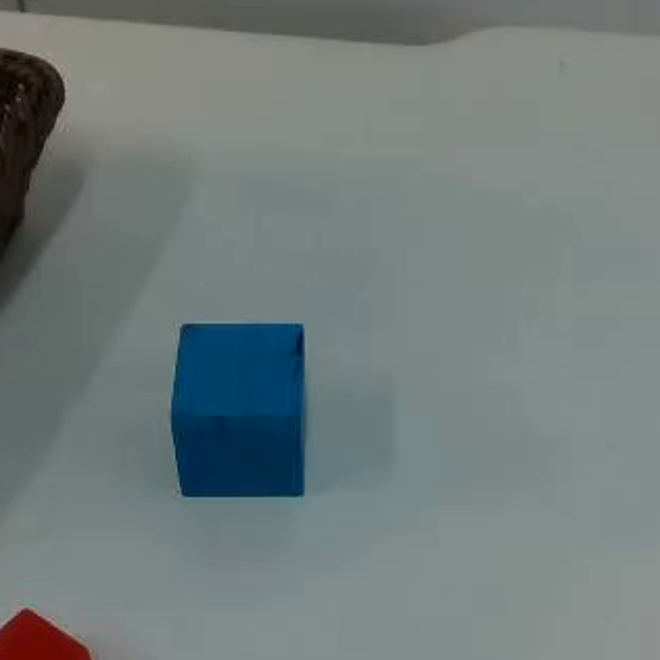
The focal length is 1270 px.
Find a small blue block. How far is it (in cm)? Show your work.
Pixel: (239, 397)
Edges: (238, 324), (238, 496)
Apparent span = 496 - 324 = 172 px
True span ≈ 6.8 cm
Distance = focal length × true span / apparent span = 1270 × 6.8 / 172 = 50.2 cm
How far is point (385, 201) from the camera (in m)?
0.63
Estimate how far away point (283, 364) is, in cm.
48.5
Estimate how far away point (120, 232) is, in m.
0.62
